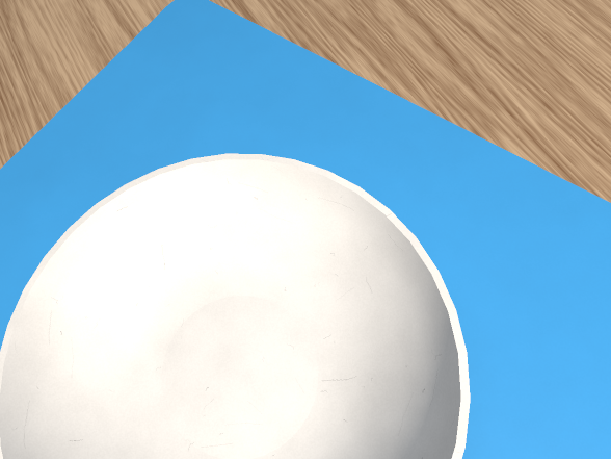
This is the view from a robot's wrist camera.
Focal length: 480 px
<question>How far into the scene is the bowl located at <234, 339>, counting from the camera?</question>
<answer>22.0 cm</answer>
<question>What's the difference between how far the surface at <451, 0> is and how far the surface at <511, 188> is from the camera?</question>
<answer>5.2 cm</answer>
<question>between the surface at <314, 275> and the surface at <433, 31> which is further from camera</question>
<answer>the surface at <433, 31></answer>
<question>How far from the camera would you say the surface at <163, 243> is?</question>
<answer>22.6 cm</answer>
<question>The surface at <239, 205> is how far from the camera?</question>
<answer>22.6 cm</answer>
<question>what is distance of the surface at <584, 275> to the camera</question>
<answer>22.9 cm</answer>
<question>What's the 3D distance the surface at <511, 188> to the bowl located at <234, 339>?</question>
<answer>15.4 cm</answer>
